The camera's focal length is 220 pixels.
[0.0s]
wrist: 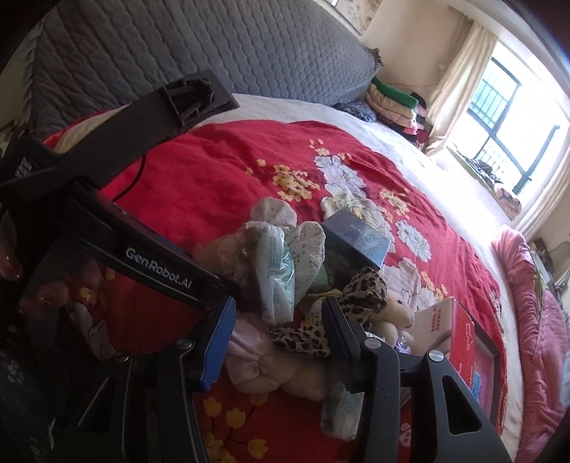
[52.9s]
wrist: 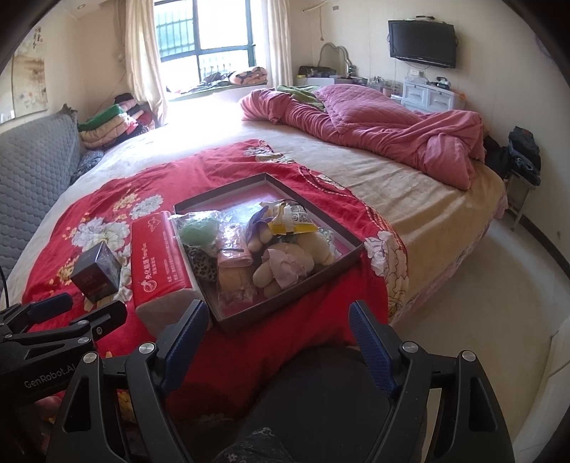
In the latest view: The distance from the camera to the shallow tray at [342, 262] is 289 mm.
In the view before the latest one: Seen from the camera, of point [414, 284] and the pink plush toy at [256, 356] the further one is point [414, 284].
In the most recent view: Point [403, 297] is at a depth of 320 mm.
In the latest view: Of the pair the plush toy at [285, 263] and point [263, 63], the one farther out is point [263, 63].
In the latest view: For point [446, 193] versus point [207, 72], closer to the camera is point [446, 193].
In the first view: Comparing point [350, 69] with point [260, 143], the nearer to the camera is point [260, 143].
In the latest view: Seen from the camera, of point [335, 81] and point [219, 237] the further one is point [335, 81].
